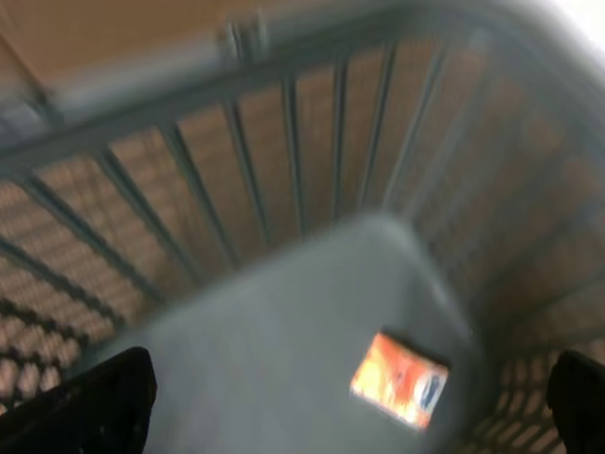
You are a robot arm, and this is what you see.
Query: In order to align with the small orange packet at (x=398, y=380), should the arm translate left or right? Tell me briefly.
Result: Relative to my fingers, the small orange packet at (x=398, y=380) is on my right.
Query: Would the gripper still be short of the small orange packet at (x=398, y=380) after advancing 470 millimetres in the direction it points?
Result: no
